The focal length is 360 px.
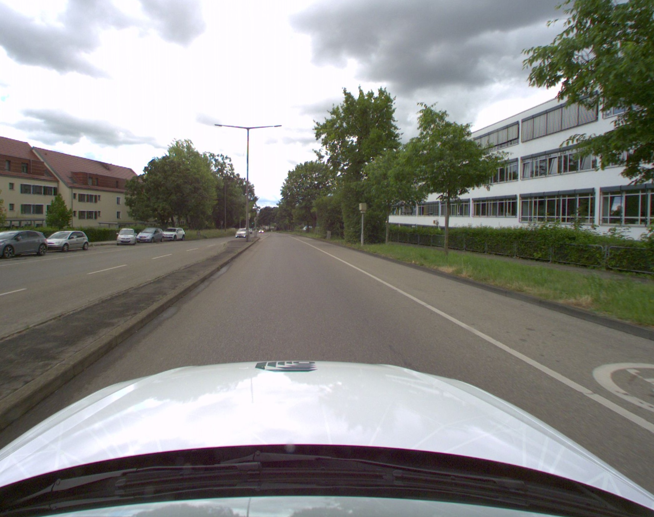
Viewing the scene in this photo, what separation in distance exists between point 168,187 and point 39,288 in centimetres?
3839

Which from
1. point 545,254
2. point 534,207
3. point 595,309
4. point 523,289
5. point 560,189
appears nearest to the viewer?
point 595,309

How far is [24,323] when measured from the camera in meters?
5.52

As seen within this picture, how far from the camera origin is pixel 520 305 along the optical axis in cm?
753

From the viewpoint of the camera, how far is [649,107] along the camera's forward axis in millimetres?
6724

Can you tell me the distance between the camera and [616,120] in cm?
772

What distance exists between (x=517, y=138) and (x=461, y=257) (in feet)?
133

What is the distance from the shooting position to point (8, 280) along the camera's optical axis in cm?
1017

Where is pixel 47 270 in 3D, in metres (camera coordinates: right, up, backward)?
(-10.64, -0.51, -12.71)

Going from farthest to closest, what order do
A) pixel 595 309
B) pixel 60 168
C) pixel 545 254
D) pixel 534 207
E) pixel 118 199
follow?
pixel 118 199 → pixel 60 168 → pixel 534 207 → pixel 545 254 → pixel 595 309

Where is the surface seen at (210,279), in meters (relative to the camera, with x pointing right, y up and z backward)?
(-3.50, -0.60, -10.57)

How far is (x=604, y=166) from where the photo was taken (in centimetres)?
742

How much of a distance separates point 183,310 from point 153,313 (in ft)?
2.17

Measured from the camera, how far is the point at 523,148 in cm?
3833

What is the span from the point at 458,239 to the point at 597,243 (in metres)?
10.2

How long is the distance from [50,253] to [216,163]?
186 feet

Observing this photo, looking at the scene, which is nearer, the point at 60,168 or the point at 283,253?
the point at 283,253

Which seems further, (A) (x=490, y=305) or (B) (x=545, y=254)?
(B) (x=545, y=254)

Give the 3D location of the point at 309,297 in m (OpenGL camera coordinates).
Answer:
(-0.45, -0.82, -8.09)

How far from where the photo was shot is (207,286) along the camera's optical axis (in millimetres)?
9222

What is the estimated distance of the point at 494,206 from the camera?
4356cm

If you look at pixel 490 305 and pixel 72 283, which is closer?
pixel 490 305

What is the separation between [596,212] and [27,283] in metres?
35.9
